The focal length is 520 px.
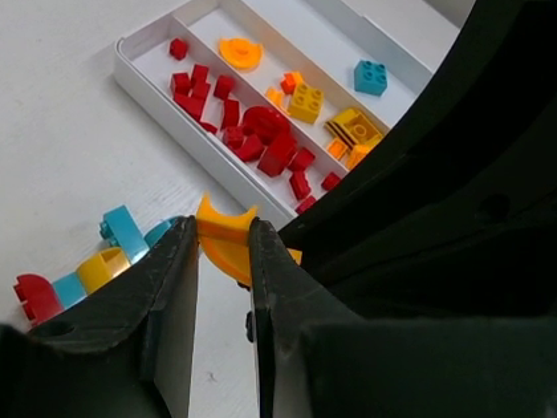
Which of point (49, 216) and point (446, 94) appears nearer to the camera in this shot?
point (446, 94)

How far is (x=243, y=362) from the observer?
441mm

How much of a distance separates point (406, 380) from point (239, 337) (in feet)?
1.41

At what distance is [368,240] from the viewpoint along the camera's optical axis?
0.498 ft

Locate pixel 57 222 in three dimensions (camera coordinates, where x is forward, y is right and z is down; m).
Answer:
(0.437, -0.191, 0.011)

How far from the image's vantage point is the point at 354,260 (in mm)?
151

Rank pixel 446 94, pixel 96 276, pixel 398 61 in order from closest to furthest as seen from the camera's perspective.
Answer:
pixel 446 94 → pixel 96 276 → pixel 398 61

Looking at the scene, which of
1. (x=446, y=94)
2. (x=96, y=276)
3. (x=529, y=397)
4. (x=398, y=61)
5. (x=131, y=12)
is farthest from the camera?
(x=398, y=61)

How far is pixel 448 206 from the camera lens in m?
0.14

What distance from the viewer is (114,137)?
48.5 centimetres

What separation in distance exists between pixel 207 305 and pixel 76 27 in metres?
0.32

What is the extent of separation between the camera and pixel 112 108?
1.629 feet

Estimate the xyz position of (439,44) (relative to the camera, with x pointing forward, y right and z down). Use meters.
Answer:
(0.679, 0.210, -0.216)

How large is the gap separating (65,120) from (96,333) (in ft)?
1.49

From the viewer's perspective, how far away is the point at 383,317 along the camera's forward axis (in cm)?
15.6

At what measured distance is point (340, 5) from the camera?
1.995 feet

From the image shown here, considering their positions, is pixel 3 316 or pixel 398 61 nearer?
pixel 3 316

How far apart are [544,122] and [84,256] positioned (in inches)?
15.24

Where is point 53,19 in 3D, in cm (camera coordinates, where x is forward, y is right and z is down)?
(51.7, -23.6, -19.9)

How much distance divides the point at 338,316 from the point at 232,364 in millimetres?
378

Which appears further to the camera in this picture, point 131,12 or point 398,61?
point 398,61

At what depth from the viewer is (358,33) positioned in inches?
24.22

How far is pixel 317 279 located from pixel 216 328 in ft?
1.01
